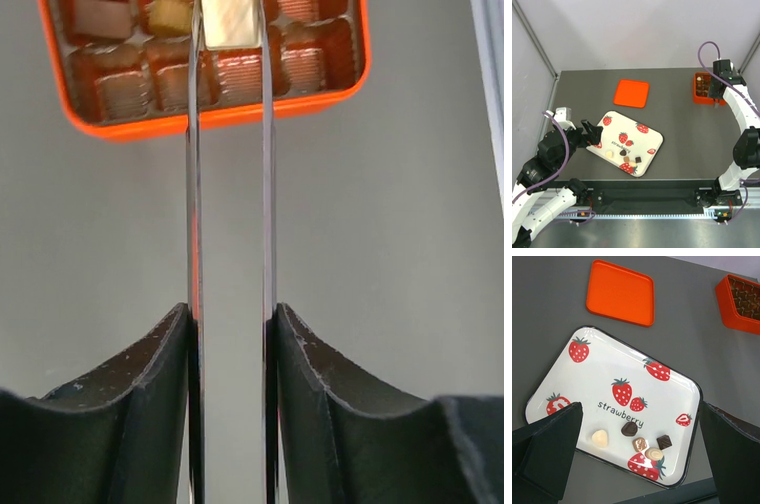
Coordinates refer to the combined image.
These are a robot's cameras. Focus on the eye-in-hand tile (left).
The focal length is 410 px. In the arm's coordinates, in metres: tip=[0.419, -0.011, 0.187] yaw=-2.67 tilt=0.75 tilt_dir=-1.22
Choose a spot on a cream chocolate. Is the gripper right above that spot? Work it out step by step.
Cream chocolate: pixel (231, 23)
Spot straight below the gripper: (212, 254)
Error right in the image ≈ 0.000 m
Error up in the image ≈ 0.104 m
Image right, in the arm's axes = (cos(yaw), sin(yaw)) = (cos(-2.67), sin(-2.67)) = (-0.891, -0.454)
Image up, in the arm's axes = (-sin(yaw), cos(yaw)) = (0.454, -0.891)
Move = error right × image right + error up × image up = 0.000 × (-0.891, -0.454) + 0.104 × (0.454, -0.891) = (0.047, -0.093) m
Target = tip + move = (0.419, -0.011) + (0.047, -0.093) = (0.466, -0.104) m
Length of the move = √(0.047² + (-0.093)²) = 0.104 m
Lined up (within 0.02 m)? 0.104 ≥ 0.02, so no
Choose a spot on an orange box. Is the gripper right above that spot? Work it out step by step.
Orange box: pixel (222, 116)
Spot straight below the gripper: (212, 254)
Error right in the image ≈ 0.005 m
Error up in the image ≈ 0.091 m
Image right, in the arm's axes = (cos(yaw), sin(yaw)) = (cos(-2.67), sin(-2.67)) = (-0.891, -0.454)
Image up, in the arm's axes = (-sin(yaw), cos(yaw)) = (0.454, -0.891)
Move = error right × image right + error up × image up = 0.005 × (-0.891, -0.454) + 0.091 × (0.454, -0.891) = (0.037, -0.083) m
Target = tip + move = (0.419, -0.011) + (0.037, -0.083) = (0.456, -0.094) m
Length of the move = √(0.037² + (-0.083)²) = 0.091 m
Lined up (within 0.02 m)? 0.091 ≥ 0.02, so no
